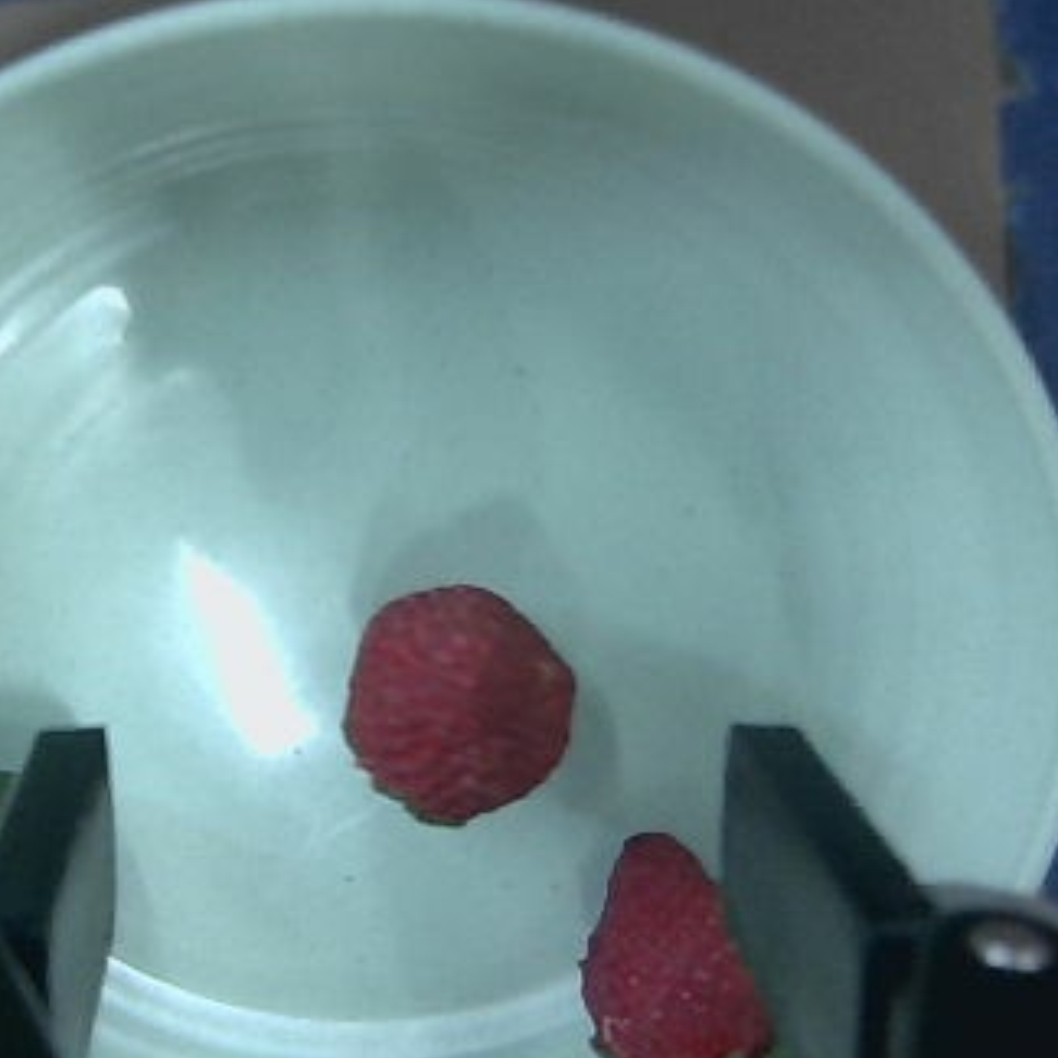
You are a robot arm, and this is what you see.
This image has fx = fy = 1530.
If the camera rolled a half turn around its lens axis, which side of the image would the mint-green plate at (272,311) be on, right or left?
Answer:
right
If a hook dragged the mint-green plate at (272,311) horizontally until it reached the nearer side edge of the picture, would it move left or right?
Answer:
left
